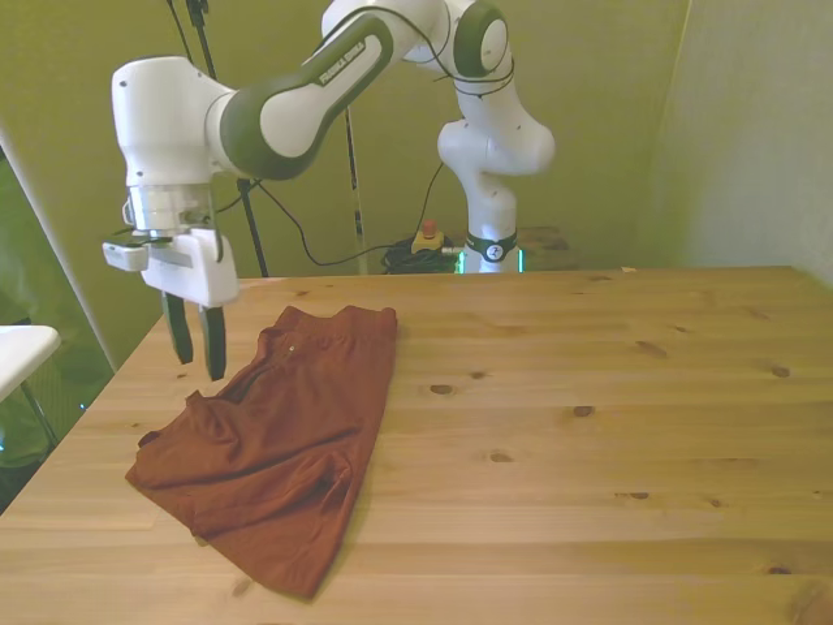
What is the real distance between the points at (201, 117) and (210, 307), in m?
0.207
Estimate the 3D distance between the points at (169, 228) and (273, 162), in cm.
13.6
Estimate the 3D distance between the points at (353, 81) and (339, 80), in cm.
2.3
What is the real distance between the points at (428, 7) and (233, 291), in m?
0.477
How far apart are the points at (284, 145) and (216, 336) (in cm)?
22.9
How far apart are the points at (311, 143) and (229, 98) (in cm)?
9.7
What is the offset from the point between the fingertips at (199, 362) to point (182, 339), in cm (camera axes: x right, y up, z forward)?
-3.0, 2.8, 2.0
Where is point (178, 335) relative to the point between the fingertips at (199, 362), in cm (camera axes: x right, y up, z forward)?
-3.3, 3.3, 1.5
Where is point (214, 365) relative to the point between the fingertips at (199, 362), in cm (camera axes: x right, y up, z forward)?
3.3, 0.1, -3.8
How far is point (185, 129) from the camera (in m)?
0.526
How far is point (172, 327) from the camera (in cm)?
63.6
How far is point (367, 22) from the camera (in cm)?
58.9
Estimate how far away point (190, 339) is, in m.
0.656
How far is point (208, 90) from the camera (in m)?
0.559
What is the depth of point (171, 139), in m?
0.519
